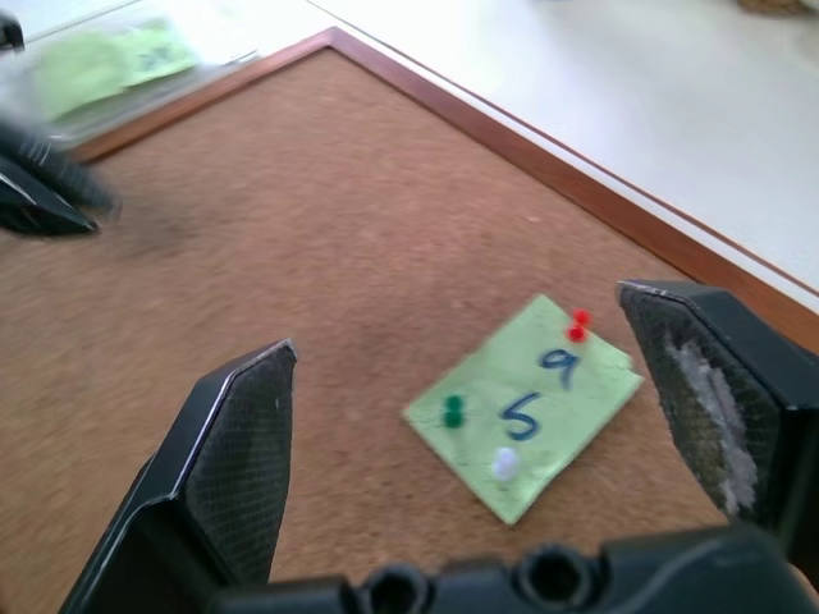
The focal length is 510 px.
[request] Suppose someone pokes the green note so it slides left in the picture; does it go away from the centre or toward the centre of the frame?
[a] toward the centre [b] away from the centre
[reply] a
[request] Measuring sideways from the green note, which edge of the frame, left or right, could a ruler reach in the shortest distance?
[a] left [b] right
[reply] b
